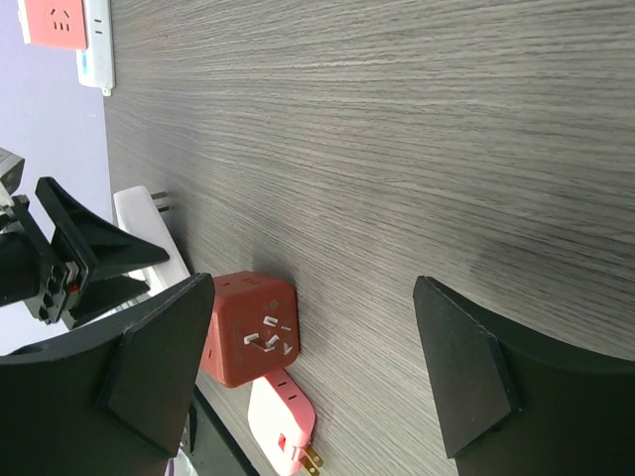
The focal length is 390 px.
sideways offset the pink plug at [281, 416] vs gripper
Just about 2.2 centimetres to the left.

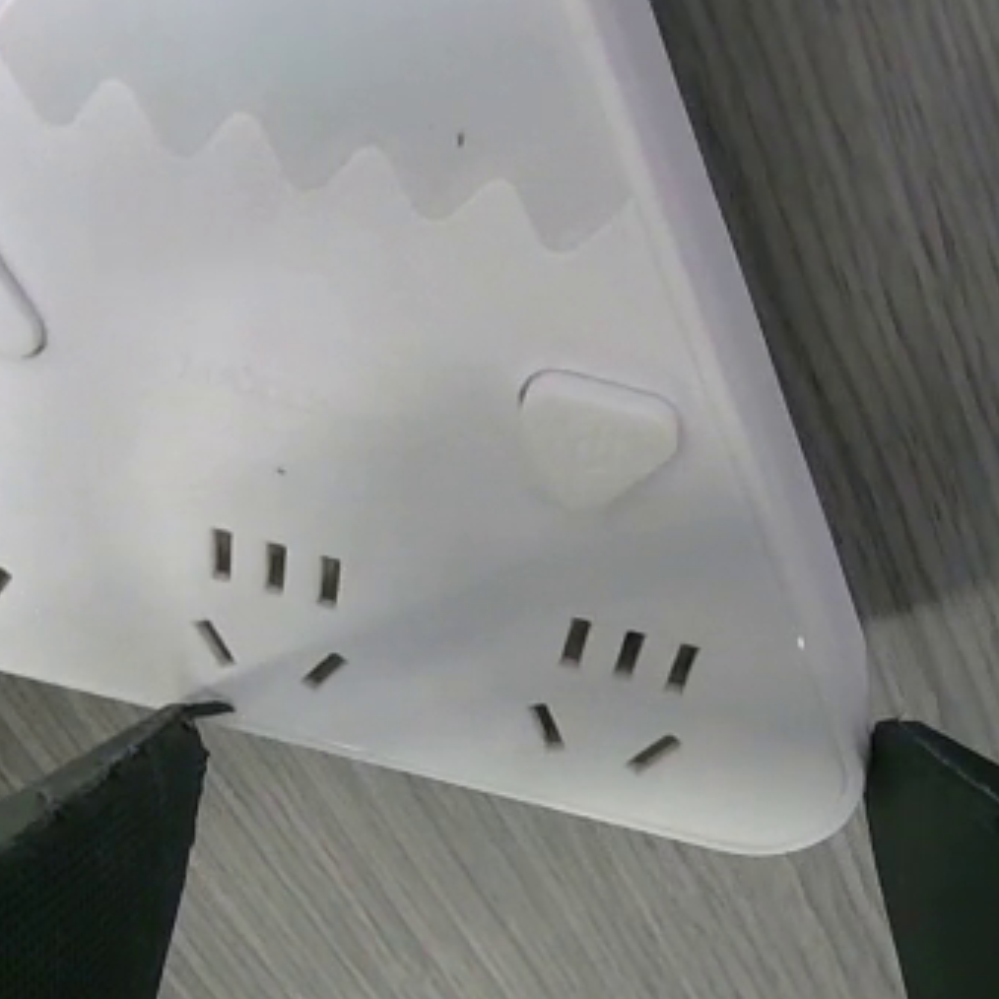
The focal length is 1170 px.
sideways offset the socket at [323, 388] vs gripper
Just about 2.3 centimetres to the left.

